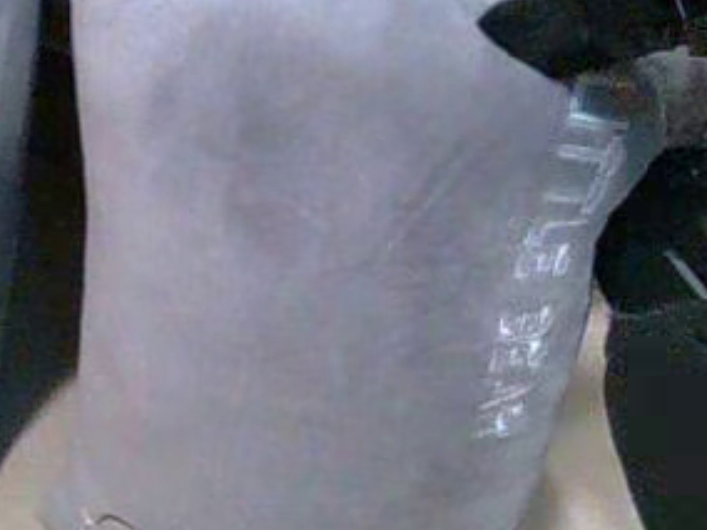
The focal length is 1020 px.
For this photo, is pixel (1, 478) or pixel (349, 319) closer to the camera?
pixel (349, 319)
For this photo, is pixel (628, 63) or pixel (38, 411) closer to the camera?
pixel (628, 63)
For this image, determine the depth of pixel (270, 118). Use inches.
14.4 in
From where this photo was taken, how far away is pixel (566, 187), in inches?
14.0 in
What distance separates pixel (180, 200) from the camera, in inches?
15.6 in
